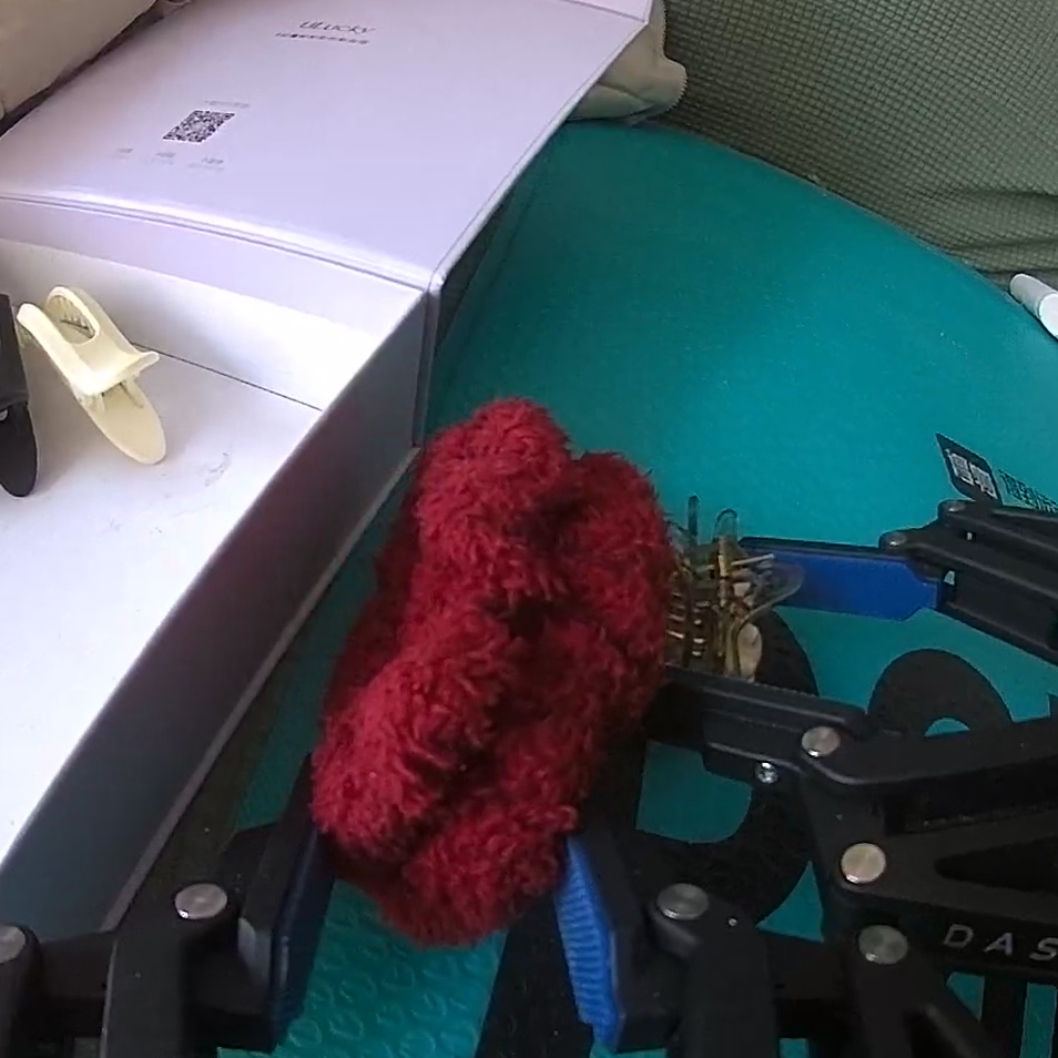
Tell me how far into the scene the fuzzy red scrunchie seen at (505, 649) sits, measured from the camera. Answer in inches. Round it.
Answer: 4
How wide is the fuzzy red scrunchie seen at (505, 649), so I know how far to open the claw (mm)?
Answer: 48
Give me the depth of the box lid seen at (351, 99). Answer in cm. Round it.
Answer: 19
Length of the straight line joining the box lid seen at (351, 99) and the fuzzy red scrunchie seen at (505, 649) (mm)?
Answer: 197
